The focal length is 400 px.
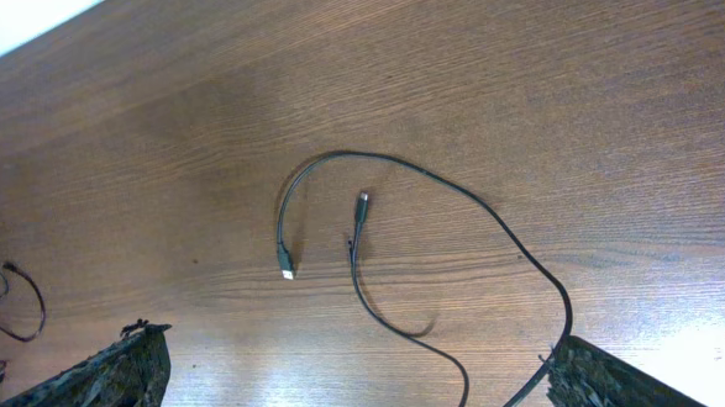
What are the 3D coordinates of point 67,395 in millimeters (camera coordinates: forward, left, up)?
(63, 47, -31)

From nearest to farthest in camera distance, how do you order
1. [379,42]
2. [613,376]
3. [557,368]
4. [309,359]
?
1. [613,376]
2. [557,368]
3. [379,42]
4. [309,359]

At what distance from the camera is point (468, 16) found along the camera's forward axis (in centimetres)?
36.9

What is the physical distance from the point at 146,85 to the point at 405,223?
0.387 metres

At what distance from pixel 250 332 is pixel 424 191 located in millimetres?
278

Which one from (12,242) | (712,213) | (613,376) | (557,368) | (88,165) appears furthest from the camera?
(12,242)

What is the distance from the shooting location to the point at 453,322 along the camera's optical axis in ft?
1.304

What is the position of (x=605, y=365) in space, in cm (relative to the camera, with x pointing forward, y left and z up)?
(7.6, -4.7, -3.1)

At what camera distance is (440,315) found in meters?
0.402

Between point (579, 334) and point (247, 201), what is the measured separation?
37.3cm

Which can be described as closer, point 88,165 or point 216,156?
point 216,156

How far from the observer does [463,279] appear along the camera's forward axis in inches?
15.37

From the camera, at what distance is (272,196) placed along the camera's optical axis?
464 millimetres

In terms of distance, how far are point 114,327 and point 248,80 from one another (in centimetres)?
41.7

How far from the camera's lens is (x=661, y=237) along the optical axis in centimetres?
32.8

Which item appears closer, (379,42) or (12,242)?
(379,42)

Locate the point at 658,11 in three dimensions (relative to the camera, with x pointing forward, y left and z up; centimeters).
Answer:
(31.6, -23.6, 15.3)

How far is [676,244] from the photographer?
12.77 inches

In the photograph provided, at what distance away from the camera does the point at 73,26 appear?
0.563m

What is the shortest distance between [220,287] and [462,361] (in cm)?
30.2

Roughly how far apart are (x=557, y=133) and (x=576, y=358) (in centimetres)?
30.8

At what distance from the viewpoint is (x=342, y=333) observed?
445 millimetres
